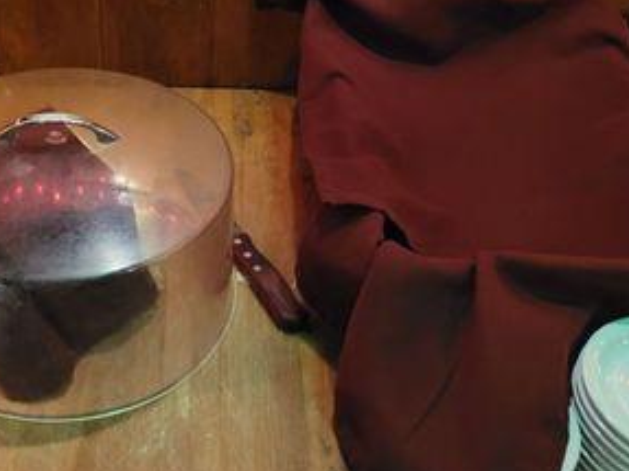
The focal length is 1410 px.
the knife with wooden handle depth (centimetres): 104.3
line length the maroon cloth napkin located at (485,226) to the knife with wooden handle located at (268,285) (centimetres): 16.4
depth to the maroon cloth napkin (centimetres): 99.6
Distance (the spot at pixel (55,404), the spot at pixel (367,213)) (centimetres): 24.9
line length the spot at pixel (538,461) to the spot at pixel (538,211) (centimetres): 20.8
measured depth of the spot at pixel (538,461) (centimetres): 86.4
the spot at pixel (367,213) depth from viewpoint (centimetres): 95.2
